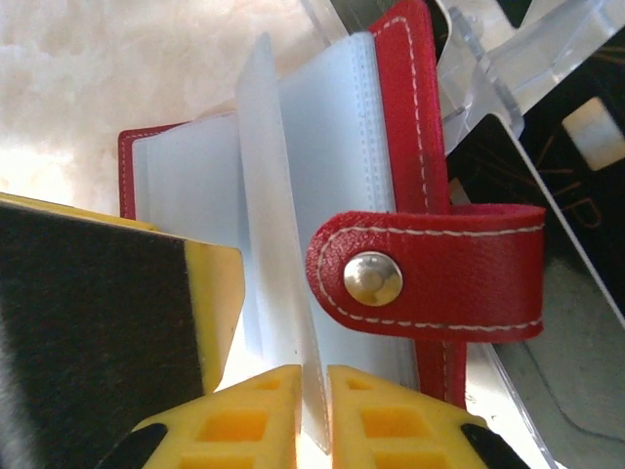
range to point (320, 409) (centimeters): 9.8
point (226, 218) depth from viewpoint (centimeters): 13.7
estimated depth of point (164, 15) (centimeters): 16.5
